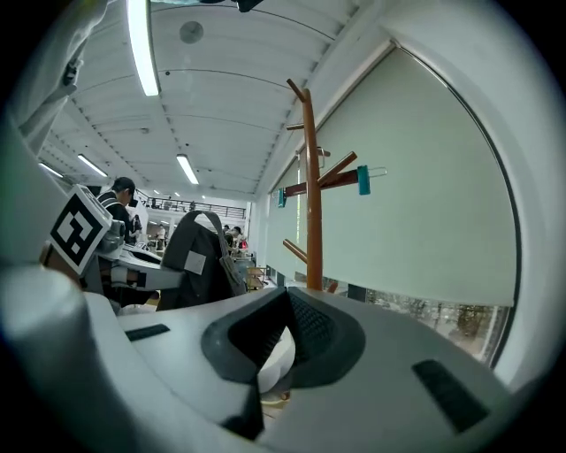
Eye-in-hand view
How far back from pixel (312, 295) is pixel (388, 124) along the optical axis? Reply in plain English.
Roughly 0.51 m.

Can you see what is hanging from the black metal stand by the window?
The stand by the window is brown and looks wooden, not black metal, and teal-ended binder clips appear to be attached to it.

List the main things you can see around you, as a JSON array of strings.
["wooden stand with pegs", "dark bag", "black-and-white square marker", "person in a cap", "window blind", "ceiling lights"]

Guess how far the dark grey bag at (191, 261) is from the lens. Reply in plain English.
Roughly 0.17 m from the viewpoint.

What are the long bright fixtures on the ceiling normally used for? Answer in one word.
Lighting

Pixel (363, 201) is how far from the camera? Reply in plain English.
0.81 m from the camera.

